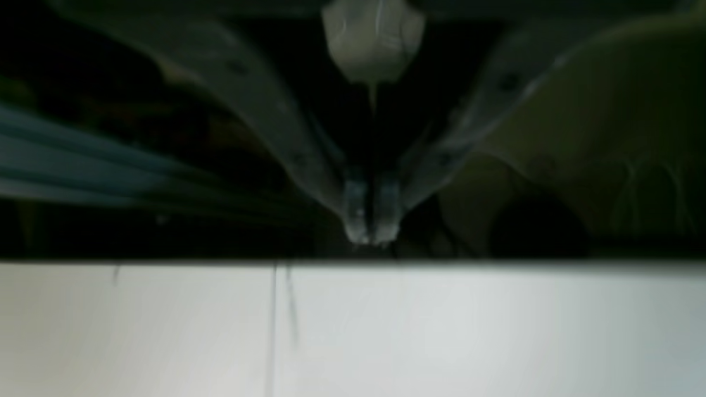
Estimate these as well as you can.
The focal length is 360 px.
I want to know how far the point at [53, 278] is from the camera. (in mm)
306 mm
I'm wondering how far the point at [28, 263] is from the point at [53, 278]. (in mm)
28 mm
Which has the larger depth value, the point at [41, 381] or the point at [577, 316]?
the point at [41, 381]
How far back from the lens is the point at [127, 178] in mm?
349 mm
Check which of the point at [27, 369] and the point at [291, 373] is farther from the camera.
the point at [27, 369]
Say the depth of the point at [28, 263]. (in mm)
313 mm
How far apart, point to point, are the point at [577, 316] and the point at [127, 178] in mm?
369 mm
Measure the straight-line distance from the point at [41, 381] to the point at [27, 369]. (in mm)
16 mm
